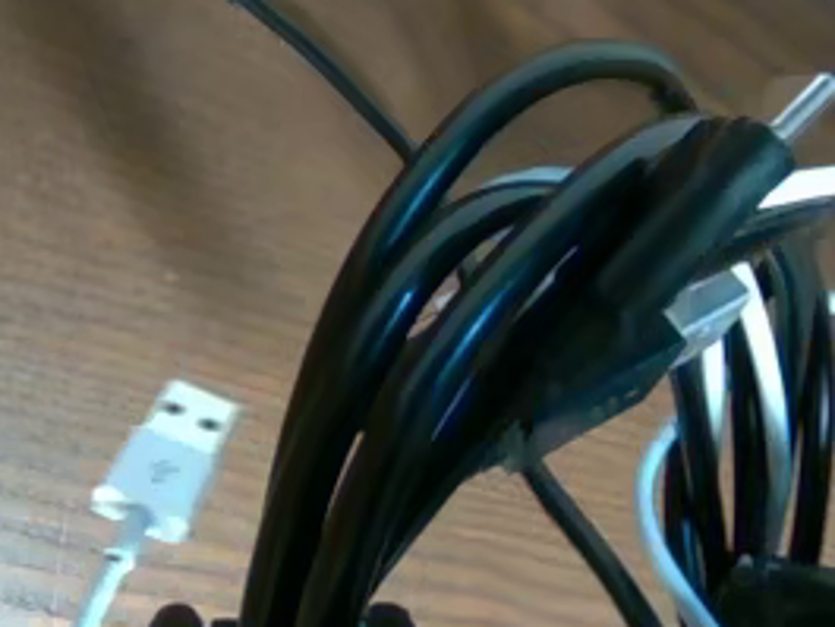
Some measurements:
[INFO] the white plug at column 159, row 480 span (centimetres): 3
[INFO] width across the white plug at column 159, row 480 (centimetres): 2
